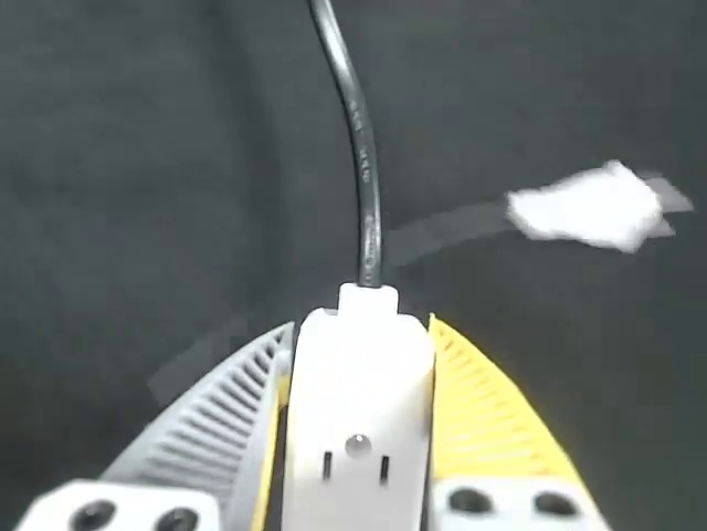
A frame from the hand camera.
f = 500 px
The white outlet socket at 356,431 — depth?
Roughly 11.4 cm.
Is it the case that the spot at 176,289 lies farther from the camera than the blurred white plug at 597,207? Answer yes or no.
No.
Need the farther of the spot at 318,433 and the spot at 588,155 from the camera.
The farther one is the spot at 588,155.
The spot at 354,505 and the spot at 644,201: which is further from the camera?
I'd go with the spot at 644,201.
Going by depth from the camera, is the spot at 411,458 the nearer one relative to the spot at 495,197? Answer yes or no.
Yes.
distance the blurred white plug at 597,207 and the white outlet socket at 356,431
Around 11.8 cm.
Find the real distance, not the image one, between the spot at 588,155 and the spot at 495,197.
Straight line: 3.5 cm.
Now find how far the spot at 176,289 is from the spot at 644,201.
About 16.0 cm, straight-line.
